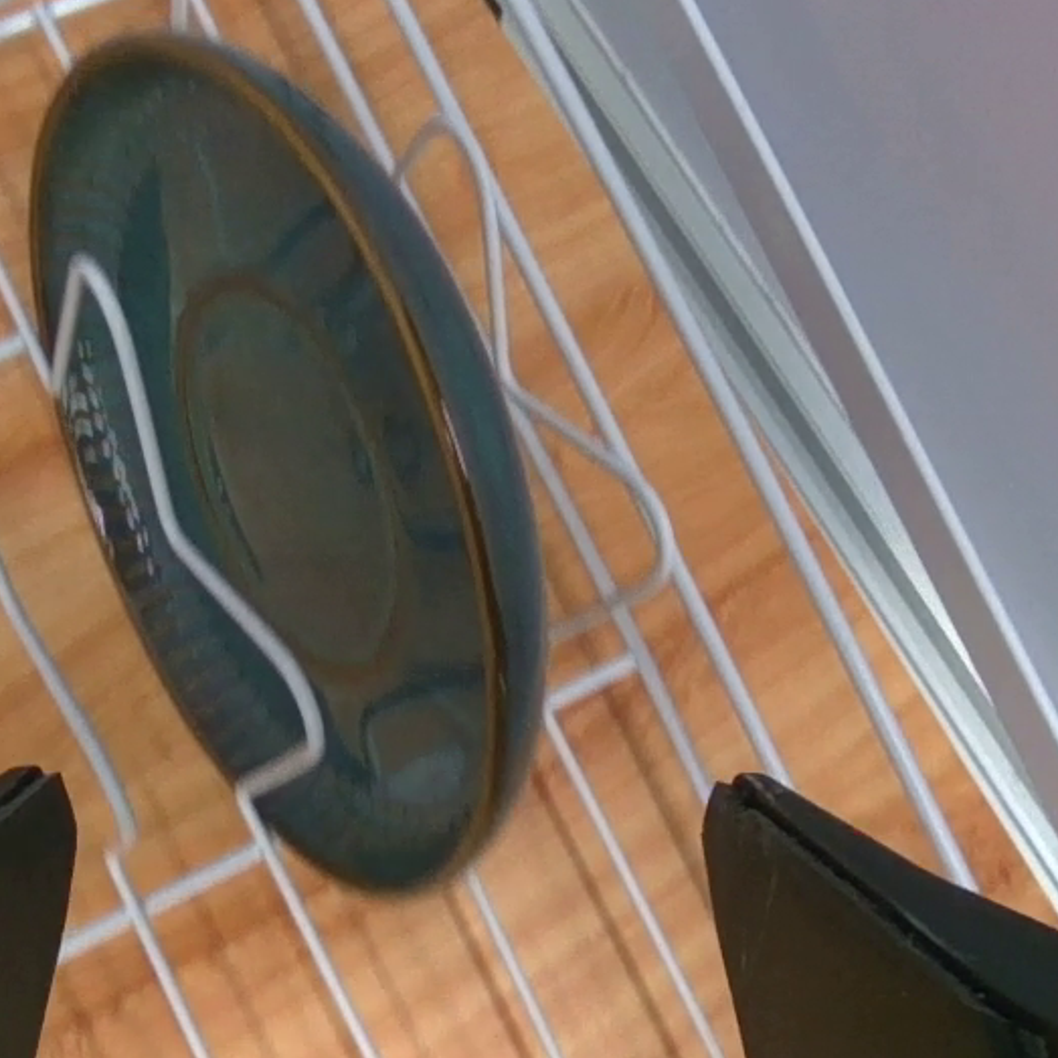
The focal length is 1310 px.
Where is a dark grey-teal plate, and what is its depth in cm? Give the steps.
Pixel: (308, 460)
Edges: (151, 34), (448, 883)
Span in the image = √((448 - 151)² + (883 - 34)²) = 899 px
Real span ≈ 12.6 cm
Depth = focal length · real span / span in the image = 1310 · 12.6 / 899 = 18.4 cm
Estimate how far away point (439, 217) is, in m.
0.29
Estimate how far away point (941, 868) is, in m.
0.29
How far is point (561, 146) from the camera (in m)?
0.30
